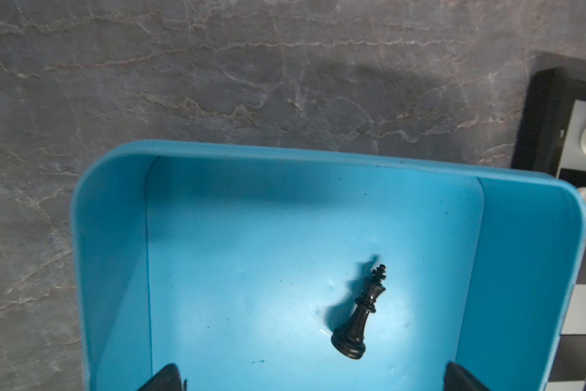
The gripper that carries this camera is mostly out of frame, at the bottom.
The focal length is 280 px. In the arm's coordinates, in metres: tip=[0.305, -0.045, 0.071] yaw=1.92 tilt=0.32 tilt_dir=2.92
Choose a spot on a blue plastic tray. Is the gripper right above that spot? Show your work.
Blue plastic tray: pixel (231, 243)
Spot straight below the gripper: (290, 290)
Error right in the picture ≈ -0.031 m
Error up in the picture ≈ 0.026 m
Picture right, in the arm's axes = (cos(yaw), sin(yaw)) = (cos(1.92), sin(1.92)) = (-0.342, 0.940)
Picture up, in the arm's axes = (-sin(yaw), cos(yaw)) = (-0.940, -0.342)
Move = error right × picture right + error up × picture up = -0.031 × (-0.342, 0.940) + 0.026 × (-0.940, -0.342) = (-0.014, -0.038) m
New position = tip + move = (0.305, -0.045) + (-0.014, -0.038) = (0.291, -0.083) m
Length of the move = √((-0.014)² + (-0.038)²) = 0.040 m
Lined up (within 0.02 m)? 0.040 ≥ 0.02, so no
